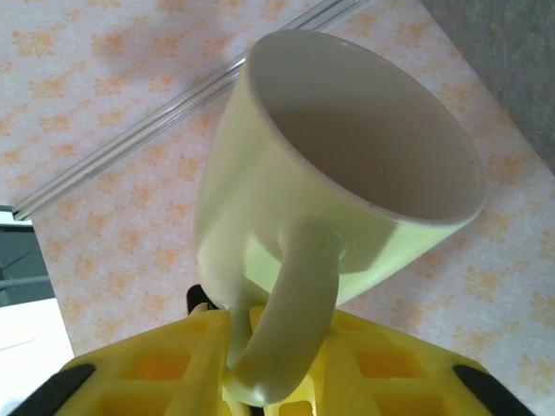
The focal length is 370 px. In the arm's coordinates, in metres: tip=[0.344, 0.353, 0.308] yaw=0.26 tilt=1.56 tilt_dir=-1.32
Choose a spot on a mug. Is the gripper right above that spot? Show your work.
Mug: at (341, 170)
Where the gripper would land: (373, 280)
Gap right in the picture ≈ -0.002 m
Gap up in the picture ≈ -0.059 m (as if seen from straight overhead; perspective puts the point's pixel above the landing spot)
Picture right, in the arm's axes = (cos(yaw), sin(yaw)) = (cos(0.26), sin(0.26)) = (0.966, 0.257)
Picture up, in the arm's axes = (-sin(yaw), cos(yaw)) = (-0.257, 0.966)
Move = gap right × picture right + gap up × picture up = -0.002 × (0.966, 0.257) + (-0.059) × (-0.257, 0.966) = (0.013, -0.058) m
New position = tip + move = (0.344, 0.353) + (0.013, -0.058) = (0.357, 0.295) m
Distance to move = √(0.013² + (-0.058)²) = 0.059 m
Lined up (within 0.02 m)? 0.059 ≥ 0.02, so no
